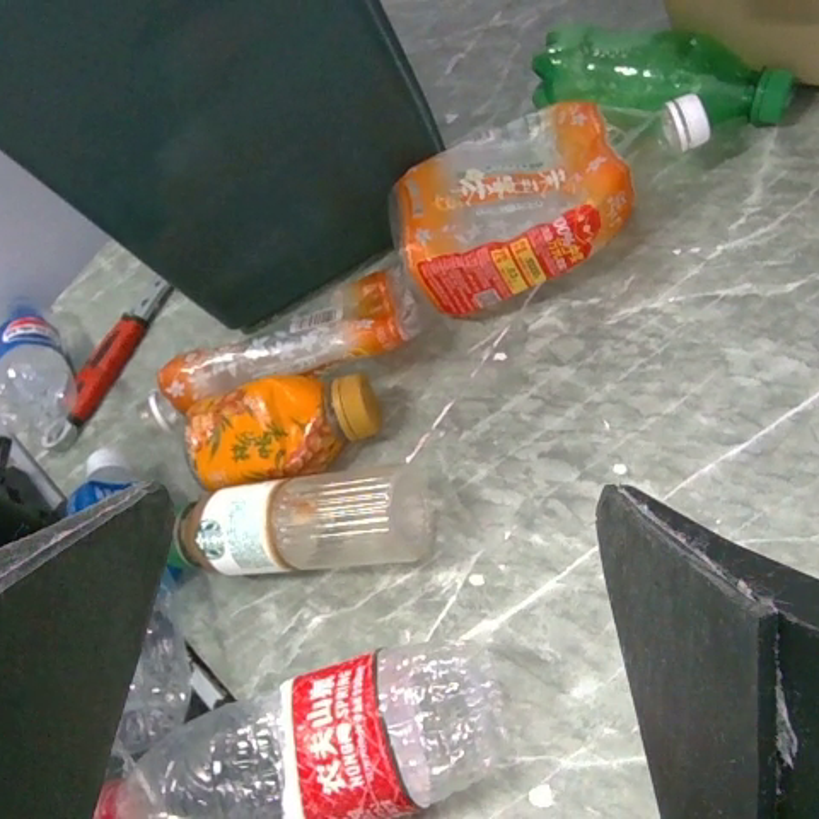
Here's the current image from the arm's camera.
- Does dragging the green bottle near x=623, y=69 leftward take it away from the middle of the image?
Options: no | yes
- no
- Suppose the white cap near x=688, y=123 gets bumped leftward in the photo. Does that move it toward the centre?
Options: yes | no
- yes
- From the camera's view, is it false that the green bottle near x=623, y=69 is to the right of the gripper?
Options: yes | no
- no
- To grab the white cap near x=688, y=123, should the gripper head left or right in the camera's view?
Options: left | right
- right
